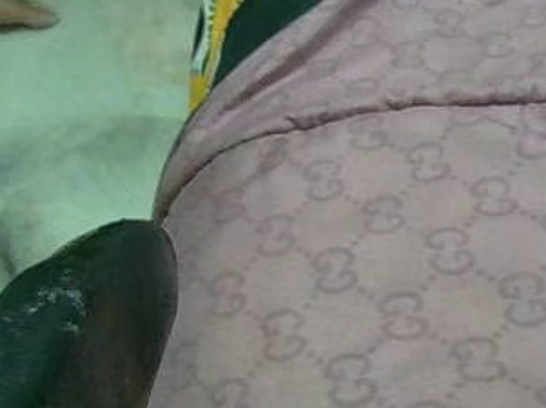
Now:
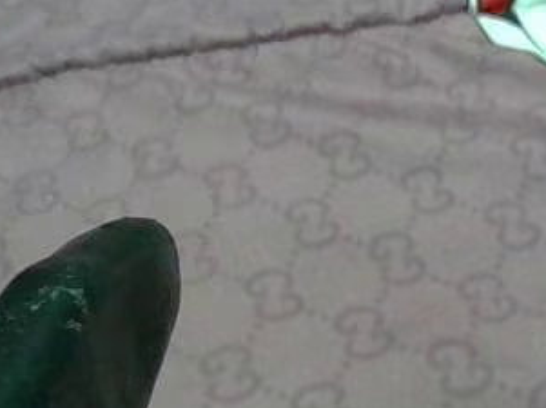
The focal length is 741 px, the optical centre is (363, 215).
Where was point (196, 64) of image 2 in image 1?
[532, 114]
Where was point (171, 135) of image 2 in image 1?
[509, 178]
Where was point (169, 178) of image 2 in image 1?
[507, 218]
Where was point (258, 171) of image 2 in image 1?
out of view
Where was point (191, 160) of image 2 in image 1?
[528, 205]
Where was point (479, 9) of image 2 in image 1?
out of view
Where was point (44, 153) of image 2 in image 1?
[392, 178]
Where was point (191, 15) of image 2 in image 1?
[527, 69]
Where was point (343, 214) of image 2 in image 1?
out of view
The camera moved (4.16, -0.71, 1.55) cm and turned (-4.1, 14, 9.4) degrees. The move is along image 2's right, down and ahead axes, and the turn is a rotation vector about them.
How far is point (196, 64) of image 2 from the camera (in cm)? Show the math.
Same point in image 1: (532, 114)
Lens distortion: small
Corrected for the turn = (532, 114) rotated by (4.1, -14, -9.4) degrees = (327, 51)
Shift in x = 327 - 196 = 131 px
Pixels from centre = 327 - 363 = -36 px
Depth = (focal length * move right - pixels from centre * move ahead) / shift = (741 * 4.16 - (-36) * 1.55) / 131 = (3082.56 - (-55.8)) / 131 = 3138.36 / 131 = 24.0 cm
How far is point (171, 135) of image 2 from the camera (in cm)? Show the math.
Same point in image 1: (509, 178)
Lens distortion: small
Corrected for the turn = (509, 178) rotated by (4.1, -14, -9.4) degrees = (315, 117)
Shift in x = 315 - 171 = 144 px
Pixels from centre = 315 - 363 = -48 px
Depth = (focal length * move right - pixels from centre * move ahead) / shift = (741 * 4.16 - (-48) * 1.55) / 144 = (3082.56 - (-74.4)) / 144 = 3156.96 / 144 = 21.9 cm
